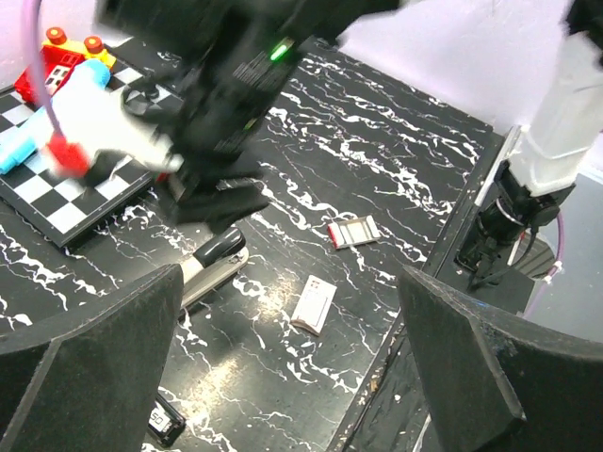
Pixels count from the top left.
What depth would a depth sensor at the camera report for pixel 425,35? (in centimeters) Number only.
72
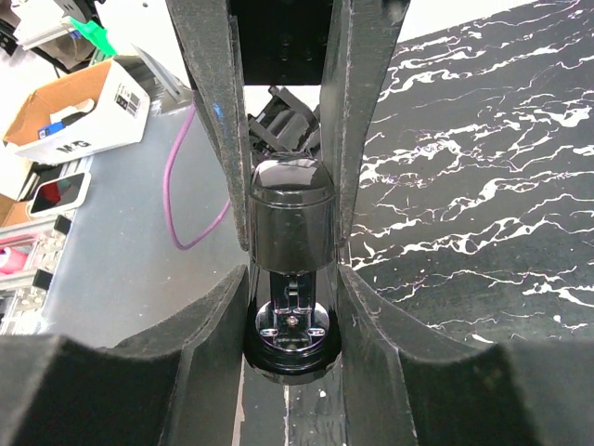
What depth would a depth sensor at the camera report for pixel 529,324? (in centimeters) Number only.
35
